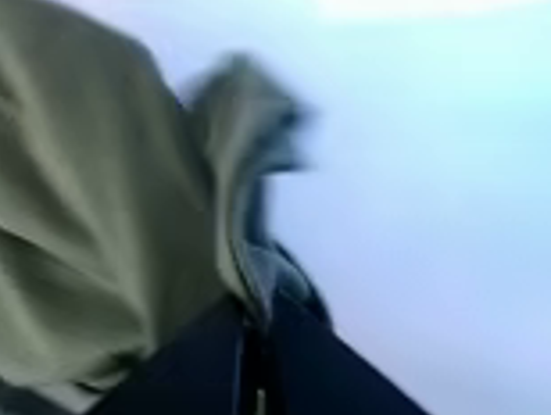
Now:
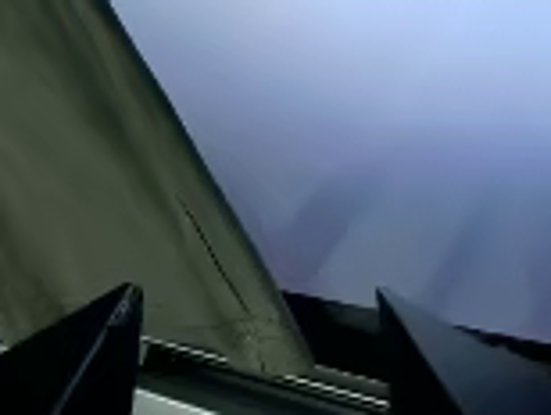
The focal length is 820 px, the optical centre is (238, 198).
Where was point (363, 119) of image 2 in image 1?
out of view
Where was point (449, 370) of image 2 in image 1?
on the gripper
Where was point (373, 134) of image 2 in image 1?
out of view
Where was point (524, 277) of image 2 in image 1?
out of view
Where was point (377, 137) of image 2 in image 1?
out of view
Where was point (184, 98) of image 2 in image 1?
out of view
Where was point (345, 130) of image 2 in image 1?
out of view
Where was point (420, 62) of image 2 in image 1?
out of view
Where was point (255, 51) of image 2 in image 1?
out of view
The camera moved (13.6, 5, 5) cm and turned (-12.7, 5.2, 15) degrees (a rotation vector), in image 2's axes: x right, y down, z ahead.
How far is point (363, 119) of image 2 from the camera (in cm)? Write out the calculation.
In image 1: out of view, so can't triangulate
Estimated depth ≈ 21.3 cm
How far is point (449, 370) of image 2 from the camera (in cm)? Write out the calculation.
In image 1: it moves with the camera, so can't triangulate
Estimated depth ≈ 15.9 cm
